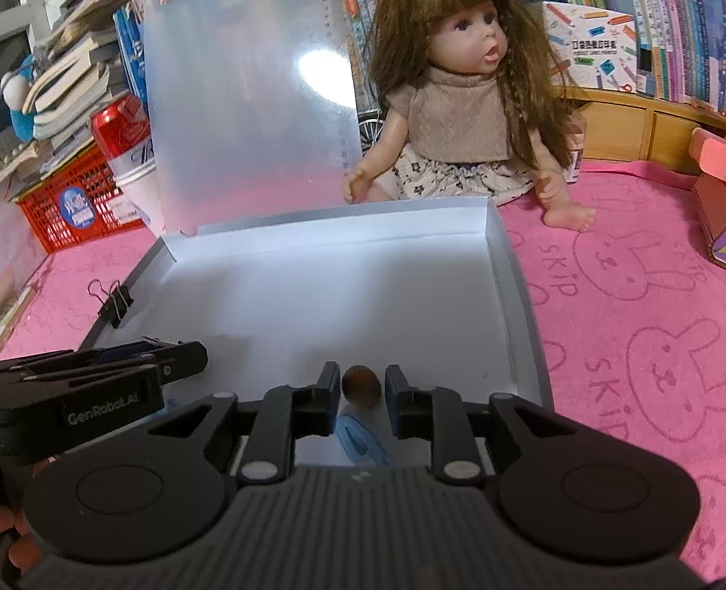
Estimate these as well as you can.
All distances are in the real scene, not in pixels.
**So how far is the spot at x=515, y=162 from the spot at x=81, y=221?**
Best guess: 63.4 cm.

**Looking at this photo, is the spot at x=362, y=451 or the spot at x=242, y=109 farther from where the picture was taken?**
That would be the spot at x=242, y=109.

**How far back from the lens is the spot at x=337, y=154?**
About 30.7 cm from the camera.

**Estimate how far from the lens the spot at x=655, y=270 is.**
It's about 19.9 cm away.

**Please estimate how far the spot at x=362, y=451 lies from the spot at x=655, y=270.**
My estimate is 25.1 cm.

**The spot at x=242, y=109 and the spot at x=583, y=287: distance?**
That's roughly 34.4 cm.

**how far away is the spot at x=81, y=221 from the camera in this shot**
The spot at x=81, y=221 sits about 43.5 cm away.

